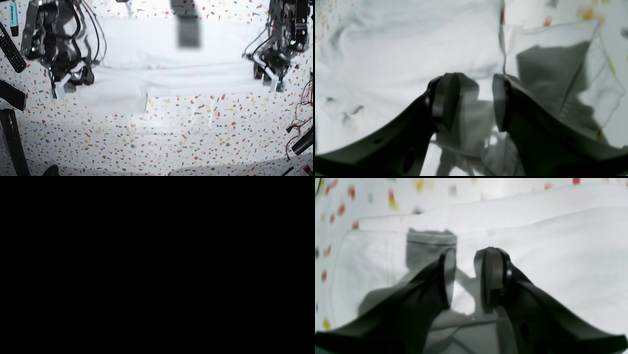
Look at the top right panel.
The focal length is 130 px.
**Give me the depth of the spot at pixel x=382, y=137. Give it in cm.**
5.8

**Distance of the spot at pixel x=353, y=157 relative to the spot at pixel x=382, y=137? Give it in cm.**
1.3

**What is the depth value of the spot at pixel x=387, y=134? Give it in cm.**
5.9

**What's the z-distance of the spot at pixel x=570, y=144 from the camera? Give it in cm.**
5.1

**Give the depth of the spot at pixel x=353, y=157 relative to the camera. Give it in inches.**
1.8

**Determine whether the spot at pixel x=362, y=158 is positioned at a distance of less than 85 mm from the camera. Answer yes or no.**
yes

